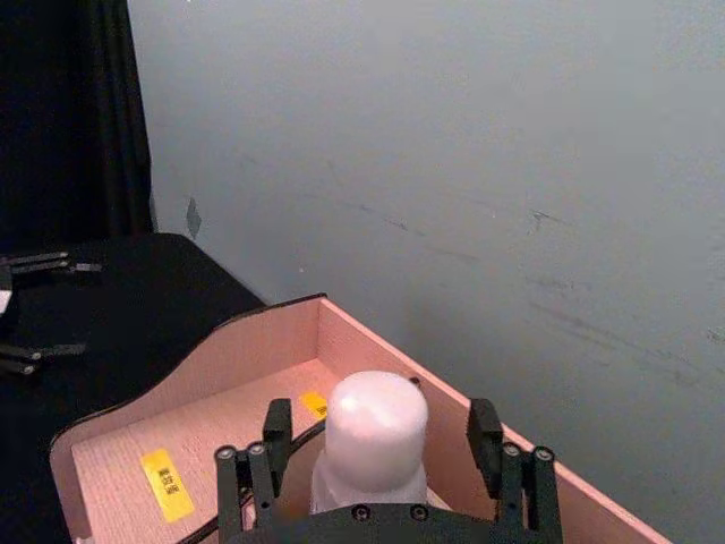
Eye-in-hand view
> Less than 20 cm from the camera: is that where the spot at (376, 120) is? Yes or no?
No.
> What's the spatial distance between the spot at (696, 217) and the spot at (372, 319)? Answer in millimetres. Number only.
282
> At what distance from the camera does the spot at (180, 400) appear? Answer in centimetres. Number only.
29.3
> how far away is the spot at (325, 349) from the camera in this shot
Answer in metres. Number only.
0.344
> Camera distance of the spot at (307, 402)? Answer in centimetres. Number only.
31.0
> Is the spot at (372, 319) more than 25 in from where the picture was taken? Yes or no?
No.
